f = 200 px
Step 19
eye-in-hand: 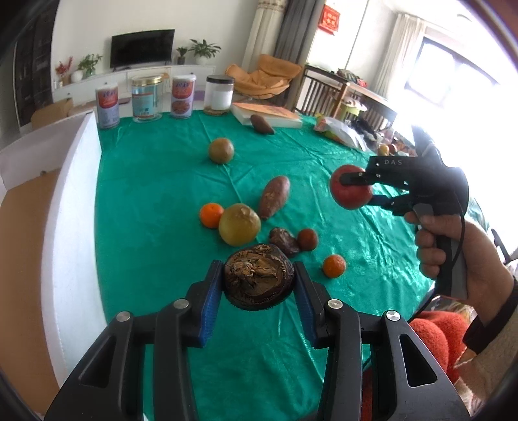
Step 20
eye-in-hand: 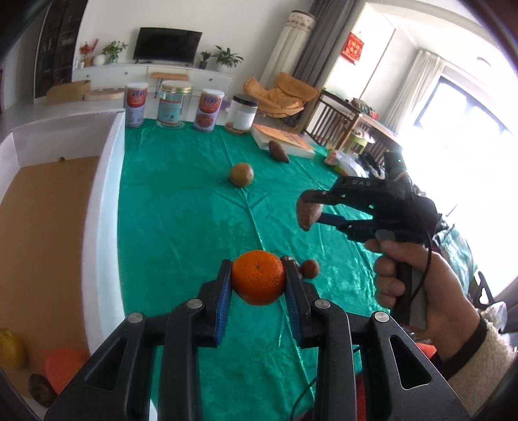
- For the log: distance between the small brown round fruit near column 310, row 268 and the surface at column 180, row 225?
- 21.0 cm or so.
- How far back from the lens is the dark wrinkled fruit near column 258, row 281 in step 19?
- The dark wrinkled fruit near column 258, row 281 in step 19 sits about 10.4 cm away.
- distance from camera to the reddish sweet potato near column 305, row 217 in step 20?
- I'd estimate 26.5 cm.
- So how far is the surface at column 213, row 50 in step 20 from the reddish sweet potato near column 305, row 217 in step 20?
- It comes to 290.6 cm.
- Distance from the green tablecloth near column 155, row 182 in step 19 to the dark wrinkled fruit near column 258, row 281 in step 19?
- About 27.3 cm, straight-line.
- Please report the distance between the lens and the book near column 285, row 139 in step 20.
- 60.8 cm from the camera.
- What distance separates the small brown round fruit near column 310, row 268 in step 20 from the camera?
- It's about 29.1 cm away.
